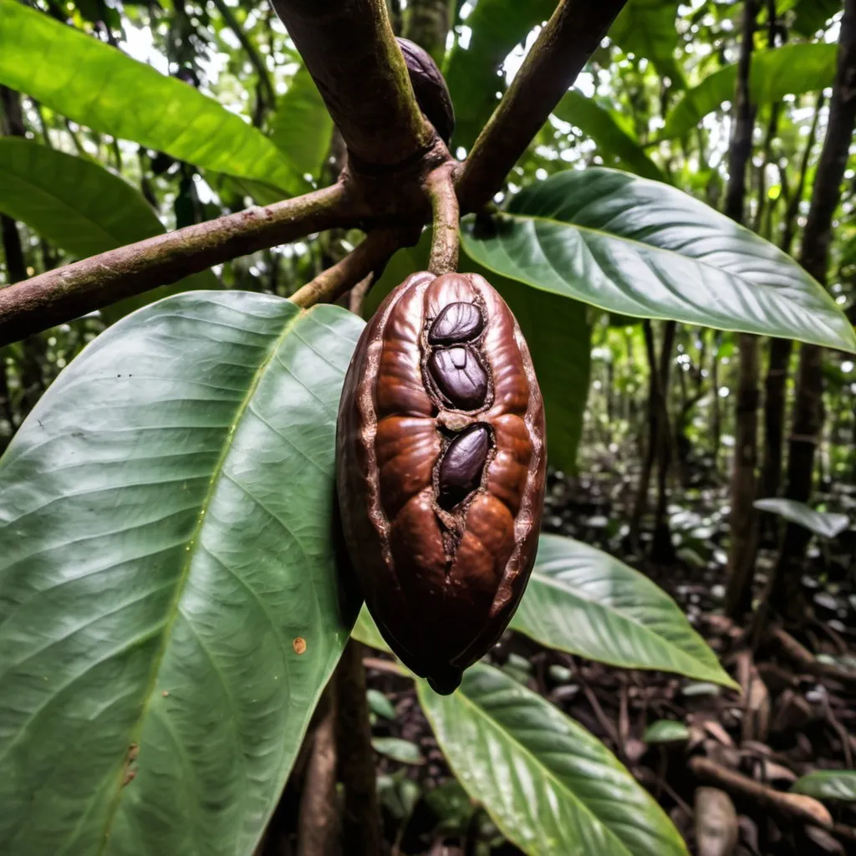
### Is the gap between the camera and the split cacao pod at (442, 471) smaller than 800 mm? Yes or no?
Yes

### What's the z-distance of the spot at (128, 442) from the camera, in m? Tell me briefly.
The range from the camera to the spot at (128, 442) is 0.382 m.

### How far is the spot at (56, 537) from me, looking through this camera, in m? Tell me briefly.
The spot at (56, 537) appears at a camera distance of 0.359 m.

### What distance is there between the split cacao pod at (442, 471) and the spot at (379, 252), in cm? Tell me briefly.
The distance from the split cacao pod at (442, 471) to the spot at (379, 252) is 17.1 cm.

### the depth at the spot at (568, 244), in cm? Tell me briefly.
The distance from the camera to the spot at (568, 244) is 49.5 cm.

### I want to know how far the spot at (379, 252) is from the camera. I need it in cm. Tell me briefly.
The camera sees the spot at (379, 252) at a depth of 47.5 cm.

